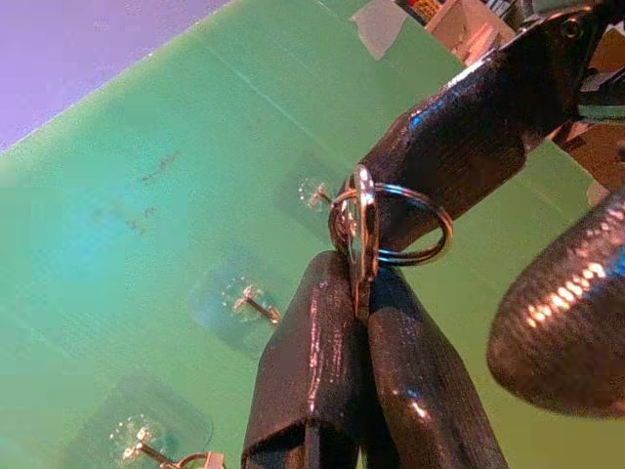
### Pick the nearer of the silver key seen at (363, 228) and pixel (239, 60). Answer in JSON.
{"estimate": "silver key seen at (363, 228)"}

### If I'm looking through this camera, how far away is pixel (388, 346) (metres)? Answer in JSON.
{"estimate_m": 0.062}

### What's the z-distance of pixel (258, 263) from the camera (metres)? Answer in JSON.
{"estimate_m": 0.255}

